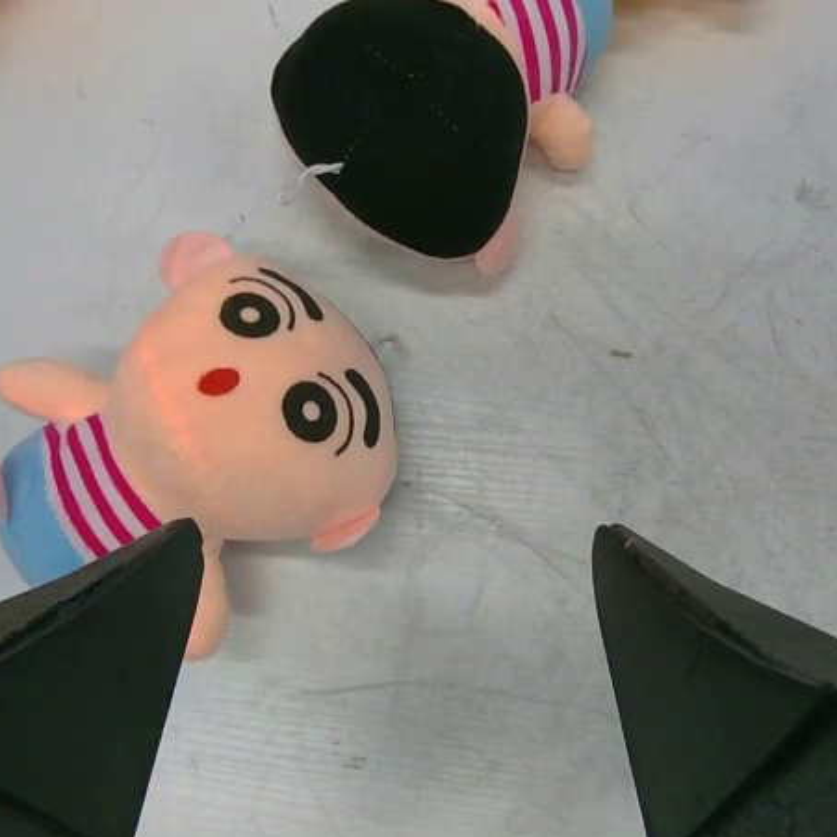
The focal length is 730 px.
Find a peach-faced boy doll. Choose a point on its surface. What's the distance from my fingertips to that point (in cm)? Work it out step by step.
Where the fingertips would meet: at (400, 537), depth ≈ 14.9 cm
Peach-faced boy doll: at (240, 418), depth ≈ 25.3 cm
Forward = object depth - fingertip depth = 25.3 - 14.9 = 10.4 cm
Right of the fingertips ≈ -5.9 cm
Down from the fingertips ≈ -2.9 cm
Distance = sqrt(forward^2 + right^2 + down^2) = sqrt(10.4^2 + (-5.9)^2 + (-2.9)^2) = 12.3 cm
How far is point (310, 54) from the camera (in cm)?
28.7
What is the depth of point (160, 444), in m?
0.258
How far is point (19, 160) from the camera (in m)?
0.373
